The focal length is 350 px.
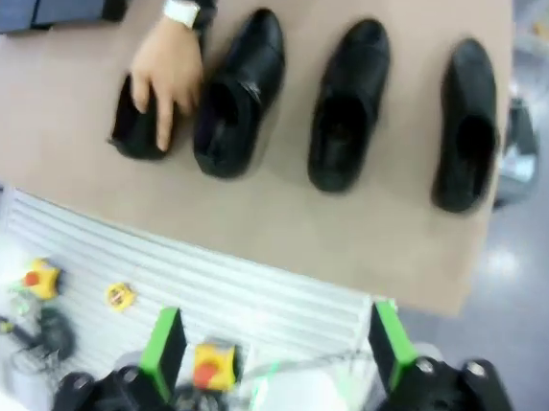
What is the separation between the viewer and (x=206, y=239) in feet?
1.720

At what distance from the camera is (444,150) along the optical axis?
1.314 feet

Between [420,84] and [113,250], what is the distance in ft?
2.243

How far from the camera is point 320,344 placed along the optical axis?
0.617 metres

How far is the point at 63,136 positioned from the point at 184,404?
0.609 meters

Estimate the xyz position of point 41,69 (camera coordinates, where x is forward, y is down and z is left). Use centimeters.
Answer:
(60.8, -30.5, 51.3)

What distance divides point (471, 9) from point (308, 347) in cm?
66.9

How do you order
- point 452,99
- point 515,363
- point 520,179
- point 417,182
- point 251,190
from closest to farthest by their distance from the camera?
point 452,99 → point 417,182 → point 251,190 → point 520,179 → point 515,363

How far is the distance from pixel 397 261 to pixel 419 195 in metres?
0.097

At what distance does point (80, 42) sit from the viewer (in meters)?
0.585

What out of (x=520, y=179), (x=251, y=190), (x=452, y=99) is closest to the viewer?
(x=452, y=99)

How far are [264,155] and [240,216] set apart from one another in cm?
9.7

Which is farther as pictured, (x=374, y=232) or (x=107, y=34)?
(x=107, y=34)

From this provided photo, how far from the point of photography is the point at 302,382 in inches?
23.47

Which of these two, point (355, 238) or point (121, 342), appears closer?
point (355, 238)

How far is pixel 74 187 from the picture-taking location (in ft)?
1.901

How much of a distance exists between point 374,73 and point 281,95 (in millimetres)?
147

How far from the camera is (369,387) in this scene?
0.586 m

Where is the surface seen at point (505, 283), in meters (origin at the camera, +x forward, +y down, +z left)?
(1.226, 0.324, -0.979)

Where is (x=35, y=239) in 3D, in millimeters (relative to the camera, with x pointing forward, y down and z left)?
(771, 86, 635)

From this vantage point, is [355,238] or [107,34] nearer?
[355,238]

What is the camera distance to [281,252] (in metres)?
0.501

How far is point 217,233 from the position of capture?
0.520 m
